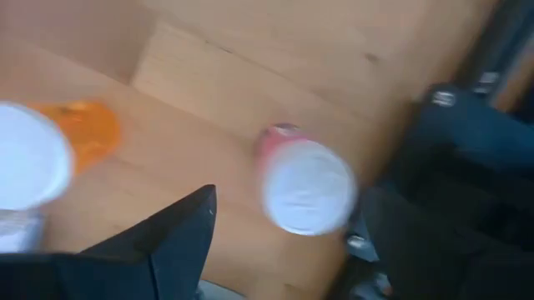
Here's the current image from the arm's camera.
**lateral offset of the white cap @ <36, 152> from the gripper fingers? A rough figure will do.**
It comes to 11 centimeters to the left.

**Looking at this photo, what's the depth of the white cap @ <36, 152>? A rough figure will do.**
The depth is 11 centimeters.

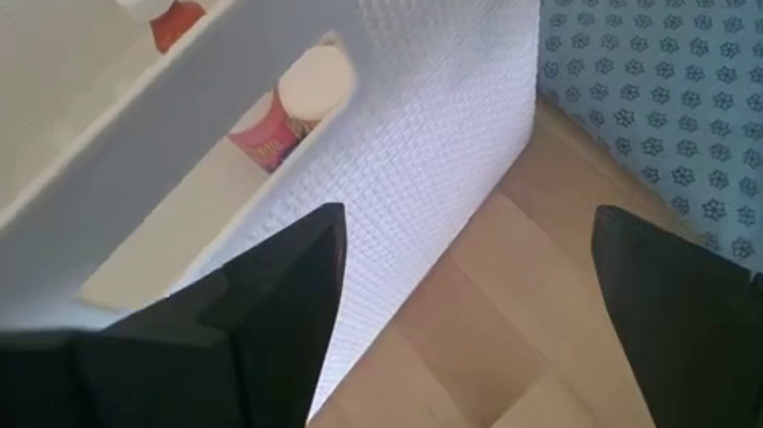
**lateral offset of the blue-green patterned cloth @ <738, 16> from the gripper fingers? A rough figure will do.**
It comes to 15 centimeters to the right.

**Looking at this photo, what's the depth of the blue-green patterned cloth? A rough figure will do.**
The depth is 27 centimeters.

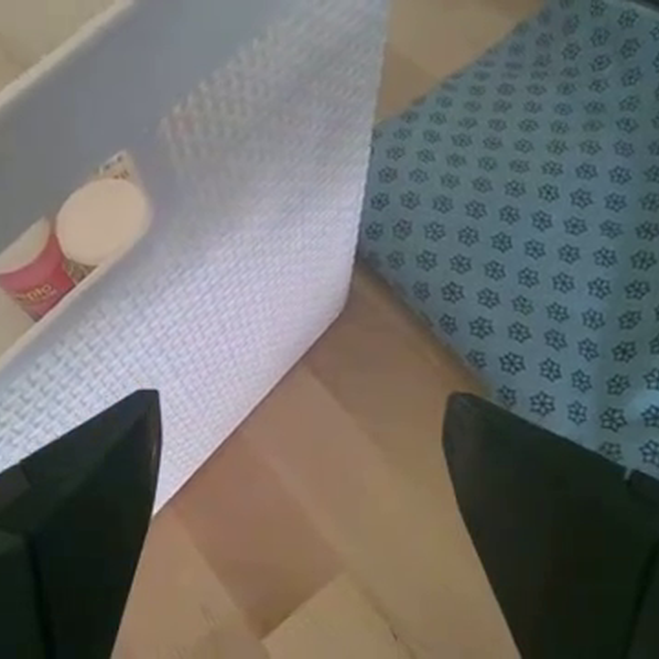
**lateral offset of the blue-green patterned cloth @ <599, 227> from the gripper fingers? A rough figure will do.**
It comes to 15 centimeters to the right.

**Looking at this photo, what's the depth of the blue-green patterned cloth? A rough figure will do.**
The depth is 27 centimeters.

